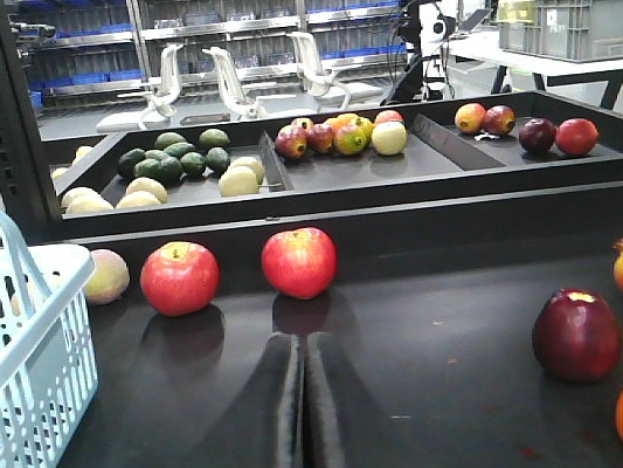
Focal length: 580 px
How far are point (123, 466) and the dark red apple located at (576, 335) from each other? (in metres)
About 0.413 m apart.
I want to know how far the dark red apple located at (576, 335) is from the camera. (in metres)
Estimated at 0.521 m.
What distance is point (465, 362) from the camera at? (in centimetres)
Looks like 60.0 cm.
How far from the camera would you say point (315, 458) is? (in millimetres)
Roughly 95 mm from the viewpoint.
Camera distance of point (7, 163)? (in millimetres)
Roughly 817 mm from the viewpoint.
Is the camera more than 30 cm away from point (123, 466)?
Yes
